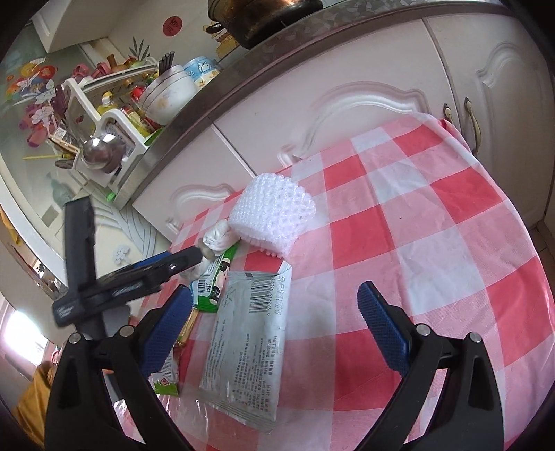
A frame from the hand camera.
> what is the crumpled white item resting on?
the red and white checkered cloth
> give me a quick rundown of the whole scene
A gripper with dark fingers is reaching over a table in a kitchen, with several small packets and a crumpled white item laid out on a checkered cloth. Behind it are white cabinets, a counter with a dark pot and bowls, and a rack of kitchen items. The view is tilted.
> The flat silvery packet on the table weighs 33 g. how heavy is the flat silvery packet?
33 g
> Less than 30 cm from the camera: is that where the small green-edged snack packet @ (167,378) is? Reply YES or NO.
YES
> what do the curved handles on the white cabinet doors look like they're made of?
They look like metal.
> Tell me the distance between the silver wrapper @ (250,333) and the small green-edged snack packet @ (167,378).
It's about 13.0 cm.
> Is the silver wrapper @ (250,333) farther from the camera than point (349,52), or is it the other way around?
Point (349,52) is further away.
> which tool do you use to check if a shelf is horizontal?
a spirit level
